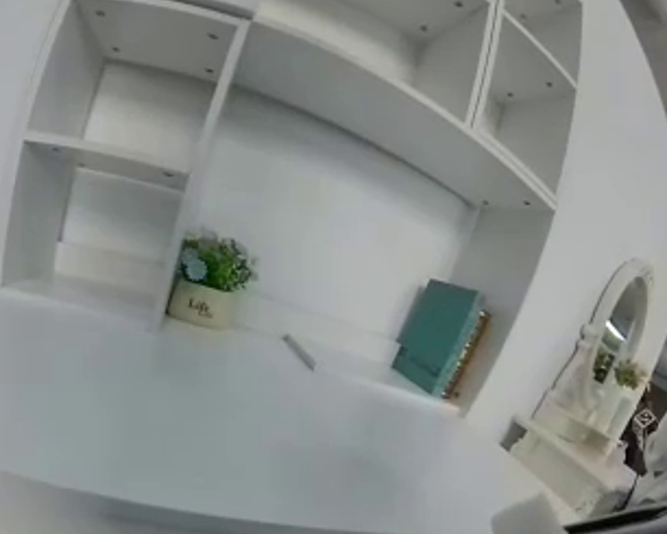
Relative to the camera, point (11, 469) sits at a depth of 3.9in.
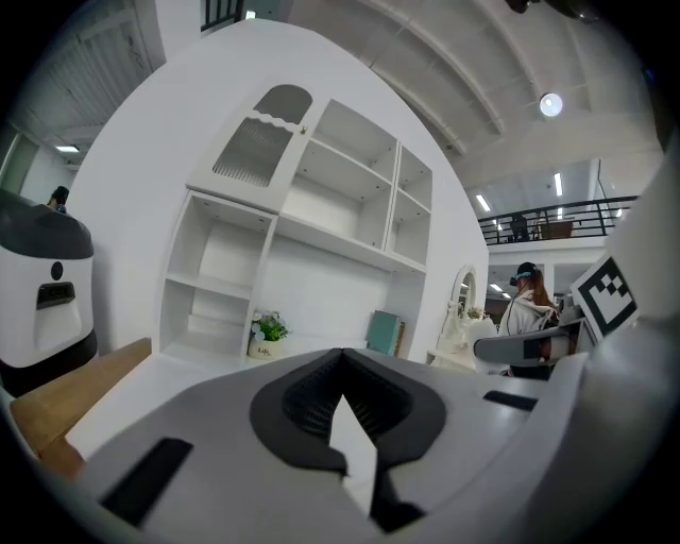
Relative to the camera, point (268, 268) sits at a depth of 25.8in.
